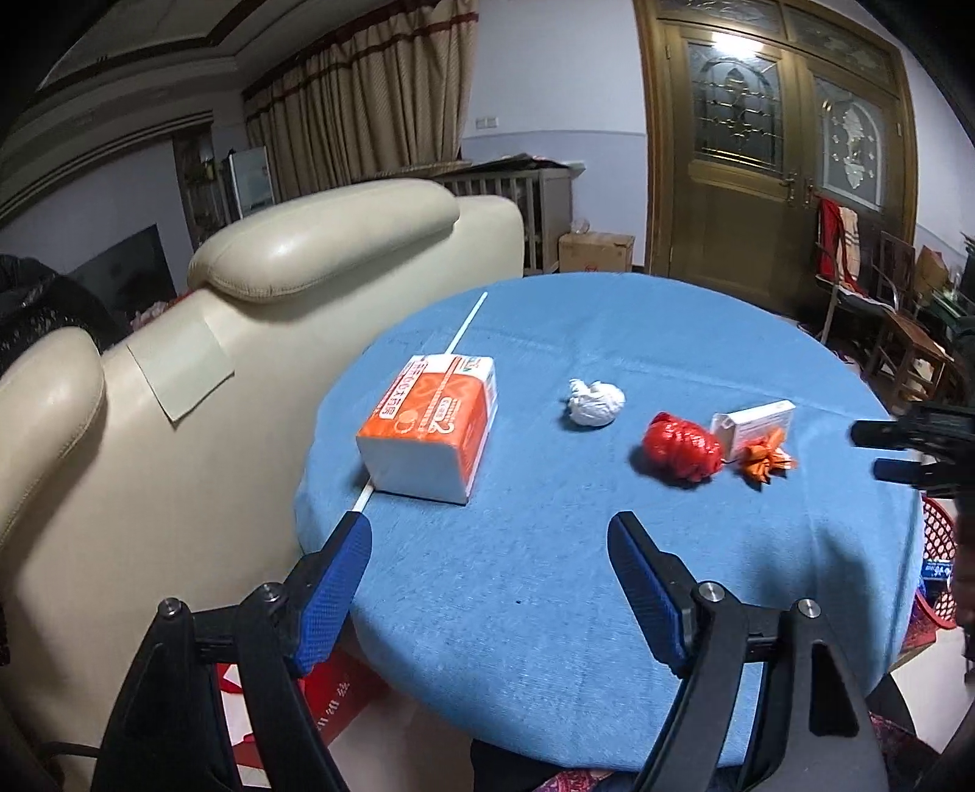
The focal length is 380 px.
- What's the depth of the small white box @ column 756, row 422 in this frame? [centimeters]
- 30.2 cm
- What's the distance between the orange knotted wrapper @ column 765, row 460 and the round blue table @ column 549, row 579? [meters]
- 0.252 m
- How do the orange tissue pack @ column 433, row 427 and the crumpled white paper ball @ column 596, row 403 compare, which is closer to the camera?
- the orange tissue pack
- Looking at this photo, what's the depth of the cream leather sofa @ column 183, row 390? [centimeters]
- 32.9 cm
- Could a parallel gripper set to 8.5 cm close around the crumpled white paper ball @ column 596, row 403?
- yes
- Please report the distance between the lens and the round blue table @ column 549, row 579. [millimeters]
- 260 mm
